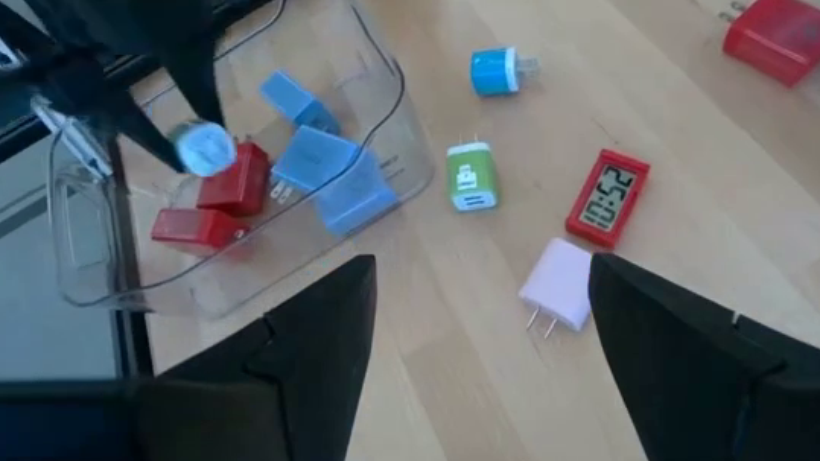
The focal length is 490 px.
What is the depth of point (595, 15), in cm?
41.3
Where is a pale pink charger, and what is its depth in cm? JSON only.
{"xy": [557, 286], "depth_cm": 30.5}
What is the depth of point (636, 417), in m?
0.087
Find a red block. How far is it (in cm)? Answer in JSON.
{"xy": [785, 34], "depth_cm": 33.1}
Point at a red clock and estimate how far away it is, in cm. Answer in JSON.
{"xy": [609, 198], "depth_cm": 33.3}
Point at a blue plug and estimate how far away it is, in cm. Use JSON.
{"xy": [493, 70], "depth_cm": 38.4}
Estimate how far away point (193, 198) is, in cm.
45.1
